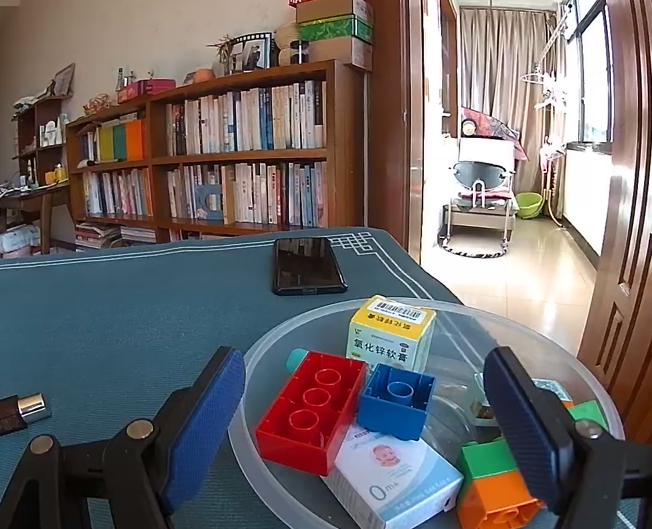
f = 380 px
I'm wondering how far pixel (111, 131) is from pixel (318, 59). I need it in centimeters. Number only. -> 115.8
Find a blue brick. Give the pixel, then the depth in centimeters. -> (395, 401), 16.4 centimetres
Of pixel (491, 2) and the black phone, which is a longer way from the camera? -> pixel (491, 2)
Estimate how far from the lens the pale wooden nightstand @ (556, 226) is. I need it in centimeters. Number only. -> Not in the image
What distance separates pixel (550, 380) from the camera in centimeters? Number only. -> 21.8
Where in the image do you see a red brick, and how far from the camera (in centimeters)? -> (310, 410), 15.9 centimetres
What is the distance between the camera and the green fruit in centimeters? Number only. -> Not found
